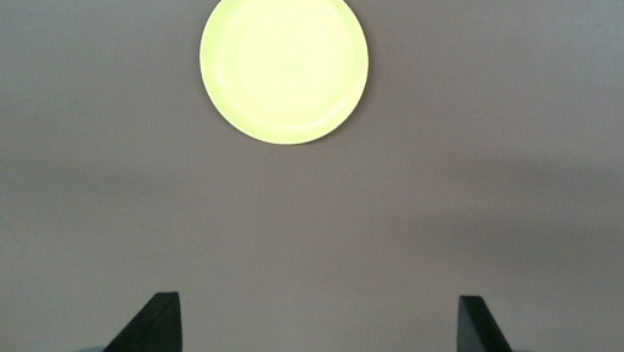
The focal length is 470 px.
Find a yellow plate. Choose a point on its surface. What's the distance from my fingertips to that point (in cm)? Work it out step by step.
Where the fingertips would meet: pixel (324, 307), depth ≈ 16.4 cm
Yellow plate: pixel (284, 55), depth ≈ 53.1 cm
Ahead = object depth − fingertip depth = 53.1 − 16.4 = 36.7 cm
Right of the fingertips ≈ -7.0 cm
Down from the fingertips ≈ -15.0 cm
Straight-line distance = √(ahead² + right² + down²) = √(36.7² + (-7.0)² + (-15.0)²) = 40.3 cm
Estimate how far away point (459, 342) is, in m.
0.144
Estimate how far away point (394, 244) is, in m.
0.574
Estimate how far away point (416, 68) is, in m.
0.535
